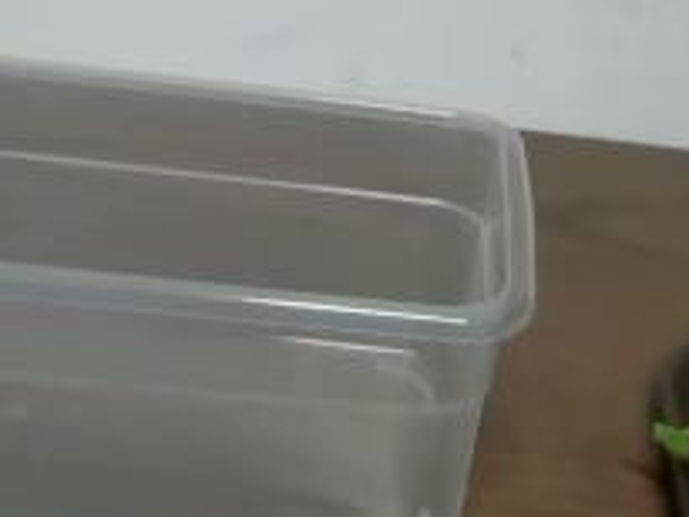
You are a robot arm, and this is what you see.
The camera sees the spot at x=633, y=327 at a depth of 44.6 cm.
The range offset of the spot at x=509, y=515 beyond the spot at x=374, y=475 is 4.7 cm.
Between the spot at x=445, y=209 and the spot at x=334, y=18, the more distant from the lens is the spot at x=334, y=18.
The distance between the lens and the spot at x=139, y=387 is 28.5 cm.
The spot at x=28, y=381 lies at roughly 28.8 cm from the camera.
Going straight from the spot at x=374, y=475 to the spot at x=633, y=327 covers 19.0 cm.
